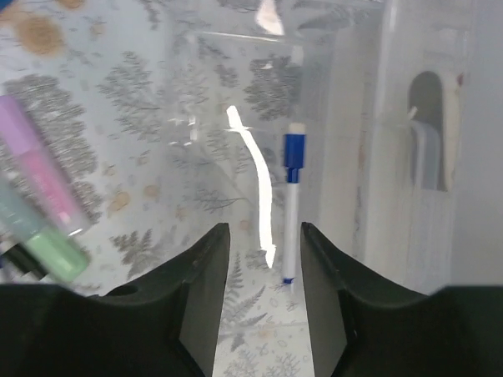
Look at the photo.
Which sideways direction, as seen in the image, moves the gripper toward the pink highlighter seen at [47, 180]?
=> left
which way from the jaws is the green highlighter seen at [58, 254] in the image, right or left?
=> left
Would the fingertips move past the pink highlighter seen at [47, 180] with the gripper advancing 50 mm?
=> no
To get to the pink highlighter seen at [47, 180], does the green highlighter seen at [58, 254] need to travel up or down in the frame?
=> up
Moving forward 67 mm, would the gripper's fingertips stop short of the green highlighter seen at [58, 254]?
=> no
